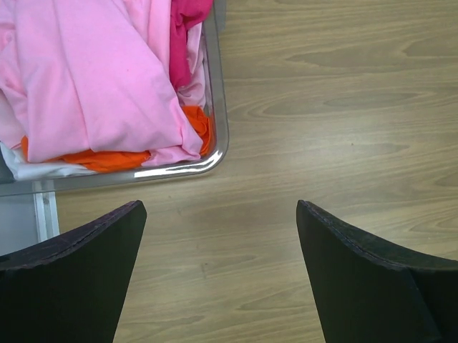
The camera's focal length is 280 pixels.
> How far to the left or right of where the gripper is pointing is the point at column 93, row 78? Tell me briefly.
Close to 13.6 cm left.
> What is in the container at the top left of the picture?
a pile of fabric or clothes
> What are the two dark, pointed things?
the gripper's fingers
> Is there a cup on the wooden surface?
no
